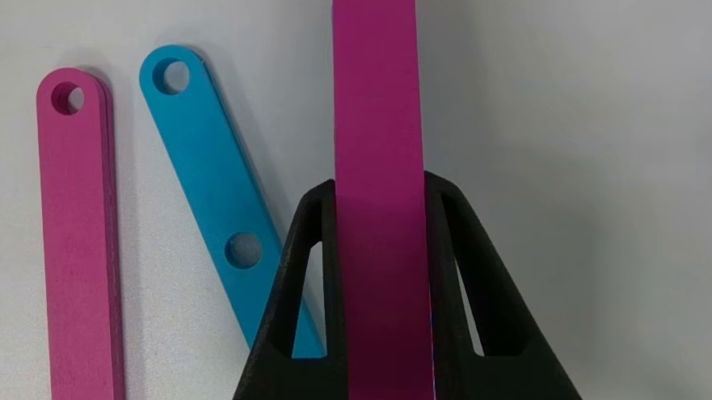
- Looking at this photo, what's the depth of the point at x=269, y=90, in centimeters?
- 14.8 cm
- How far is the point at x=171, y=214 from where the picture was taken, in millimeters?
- 147 mm
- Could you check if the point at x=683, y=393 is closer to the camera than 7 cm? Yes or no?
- no
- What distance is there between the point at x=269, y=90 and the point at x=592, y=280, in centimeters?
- 10.4 cm
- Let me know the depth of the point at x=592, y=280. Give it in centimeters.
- 14.6 cm
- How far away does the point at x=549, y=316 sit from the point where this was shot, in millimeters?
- 145 mm
